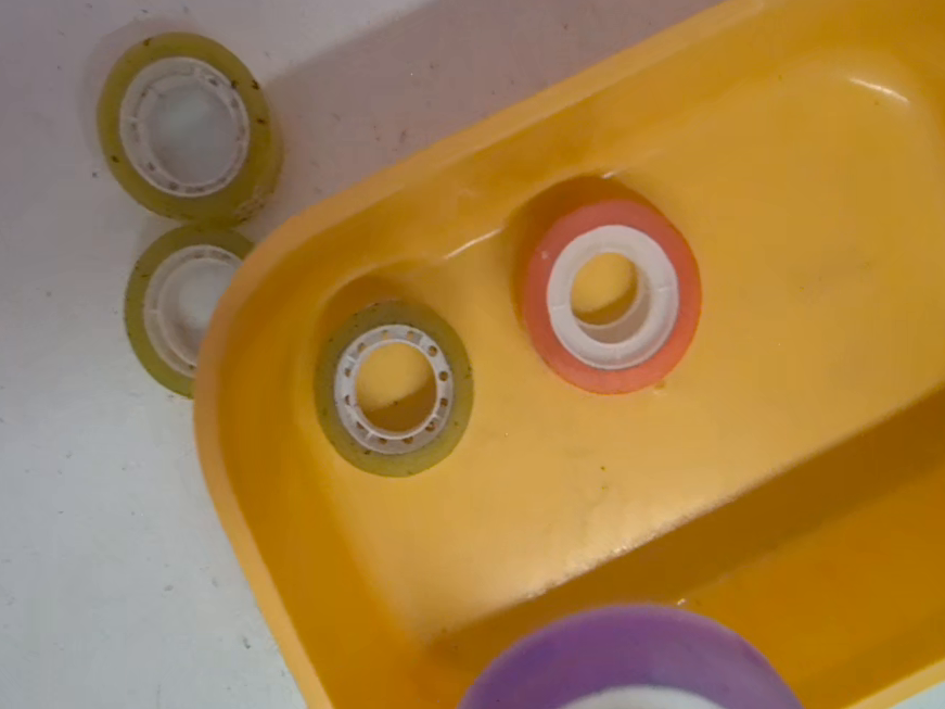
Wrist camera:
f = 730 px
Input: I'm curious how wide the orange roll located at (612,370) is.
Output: ~0.053 m
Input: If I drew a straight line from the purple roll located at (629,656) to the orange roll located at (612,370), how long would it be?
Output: ~0.136 m
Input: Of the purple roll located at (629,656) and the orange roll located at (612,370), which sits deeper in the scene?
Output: The orange roll
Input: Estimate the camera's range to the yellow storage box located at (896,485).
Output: ~0.246 m
